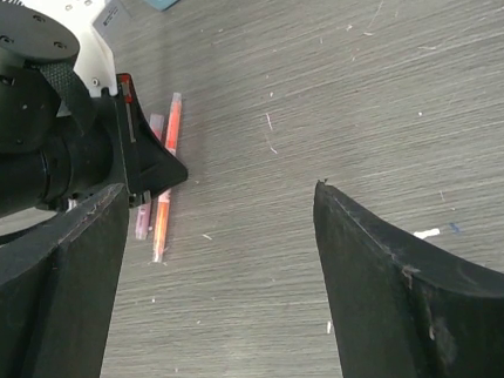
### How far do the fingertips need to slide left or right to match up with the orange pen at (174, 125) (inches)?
1.8 inches to the left

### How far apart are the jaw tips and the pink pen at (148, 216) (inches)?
around 11.6 inches

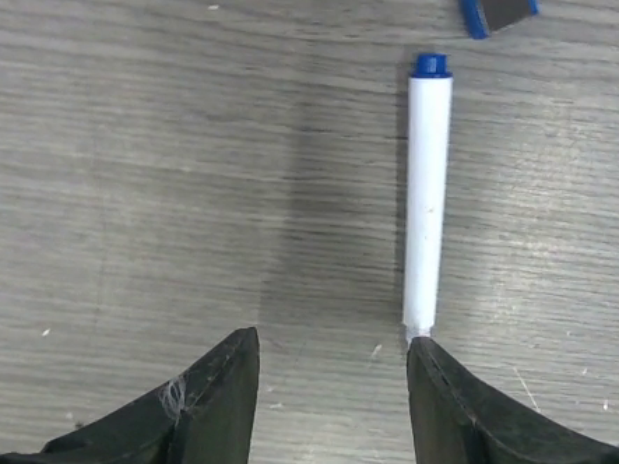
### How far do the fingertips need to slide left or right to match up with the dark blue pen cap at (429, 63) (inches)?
0.9 inches to the right

